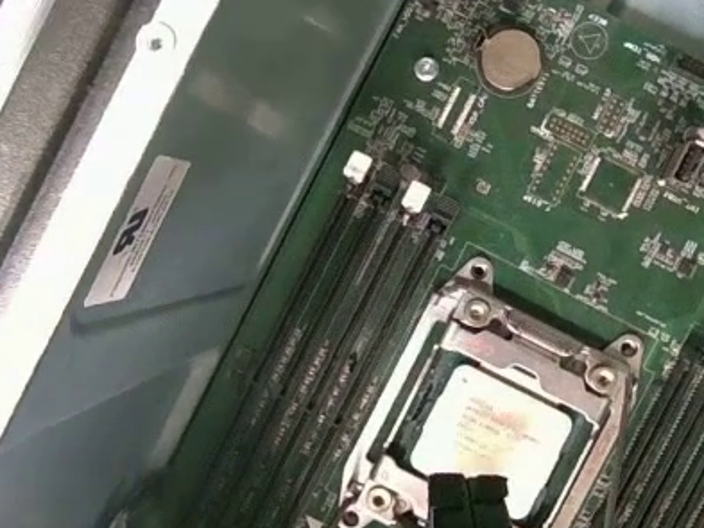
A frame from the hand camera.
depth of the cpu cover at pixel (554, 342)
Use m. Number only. 0.227
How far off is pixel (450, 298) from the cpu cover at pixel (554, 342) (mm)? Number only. 37
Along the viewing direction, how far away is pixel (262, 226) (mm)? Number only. 216
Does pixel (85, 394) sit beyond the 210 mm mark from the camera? No.
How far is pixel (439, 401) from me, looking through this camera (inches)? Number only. 9.0
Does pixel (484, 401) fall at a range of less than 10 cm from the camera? No.
